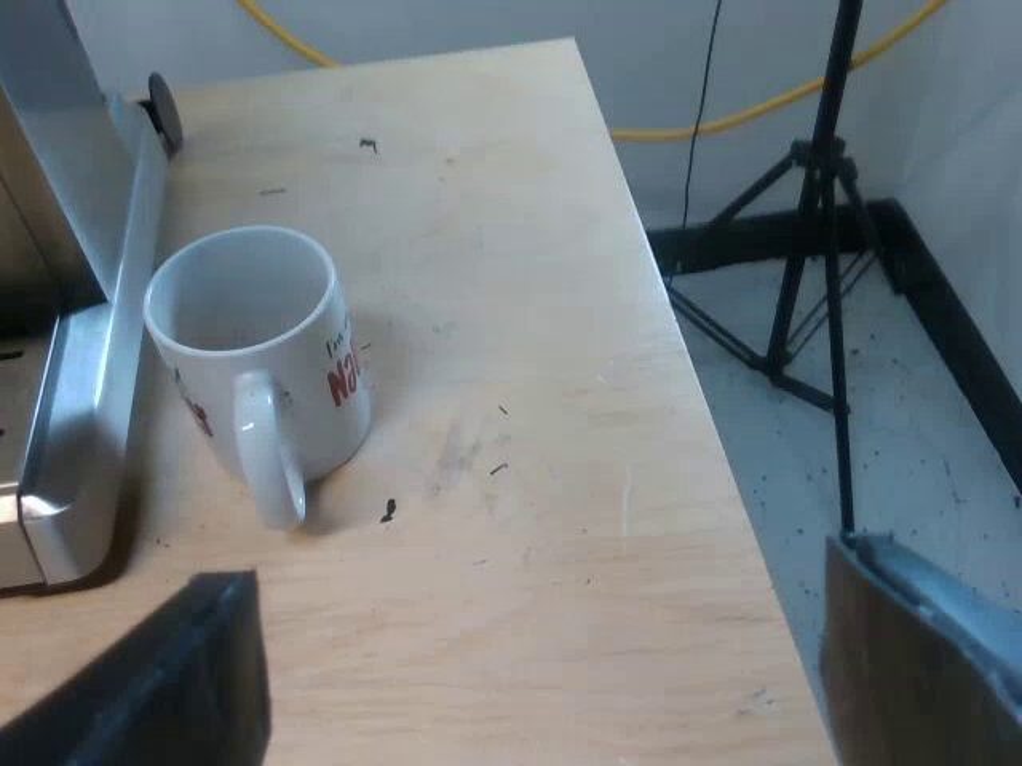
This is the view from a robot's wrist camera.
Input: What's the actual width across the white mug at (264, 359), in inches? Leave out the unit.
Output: 3.1
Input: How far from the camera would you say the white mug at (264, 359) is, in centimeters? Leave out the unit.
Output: 40.3
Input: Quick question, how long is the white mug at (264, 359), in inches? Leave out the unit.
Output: 4.9
